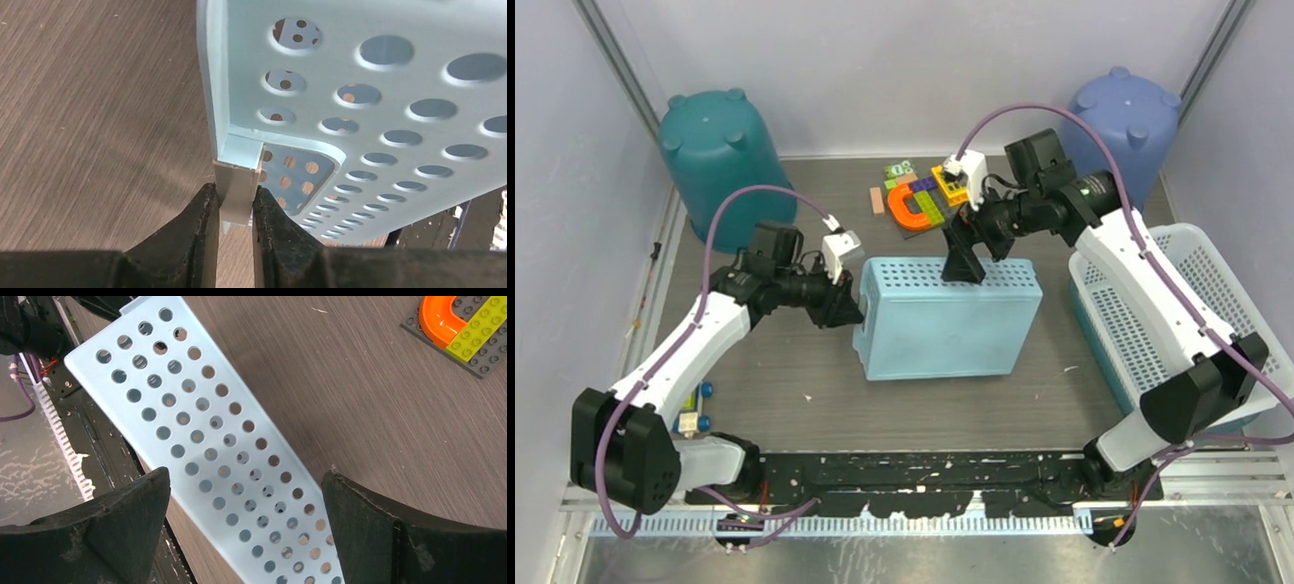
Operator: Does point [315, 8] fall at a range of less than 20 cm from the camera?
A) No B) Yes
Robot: B
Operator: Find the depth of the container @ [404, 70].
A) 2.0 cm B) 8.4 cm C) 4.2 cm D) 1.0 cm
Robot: B
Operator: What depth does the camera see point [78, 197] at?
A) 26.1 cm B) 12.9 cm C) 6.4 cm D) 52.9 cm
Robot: A
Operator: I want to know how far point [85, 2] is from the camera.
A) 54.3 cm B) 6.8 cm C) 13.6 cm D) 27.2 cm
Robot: D
